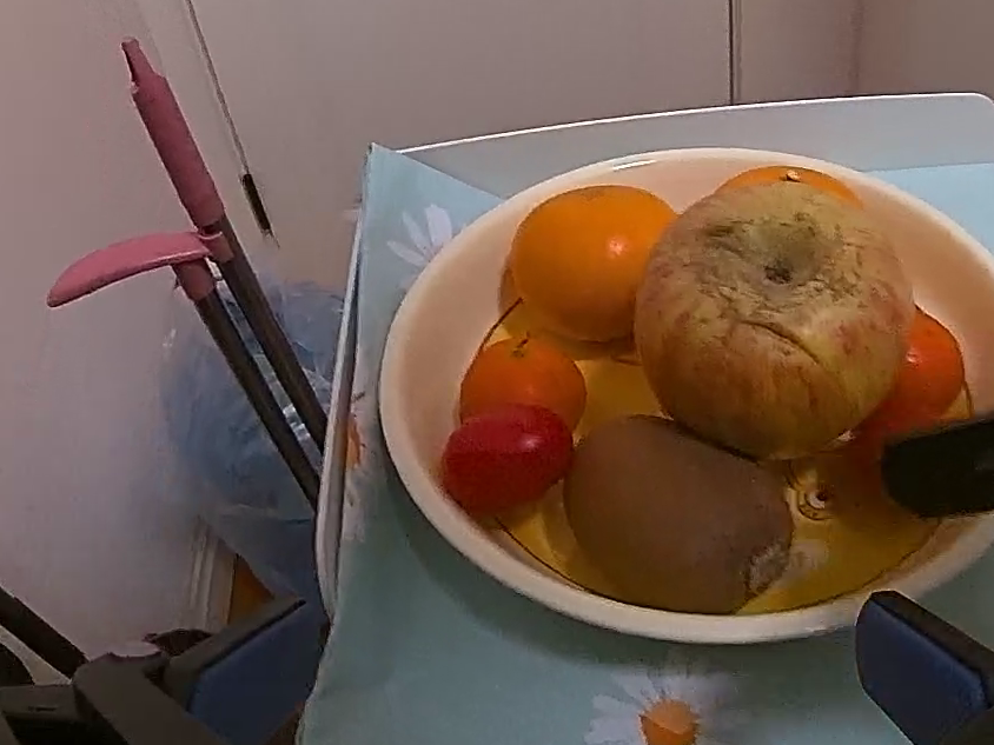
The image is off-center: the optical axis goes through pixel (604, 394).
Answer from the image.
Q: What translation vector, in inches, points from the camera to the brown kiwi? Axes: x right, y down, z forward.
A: 0.8, 1.0, 8.2
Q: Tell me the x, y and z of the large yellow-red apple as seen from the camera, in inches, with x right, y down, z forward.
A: 1.7, -1.0, 7.8
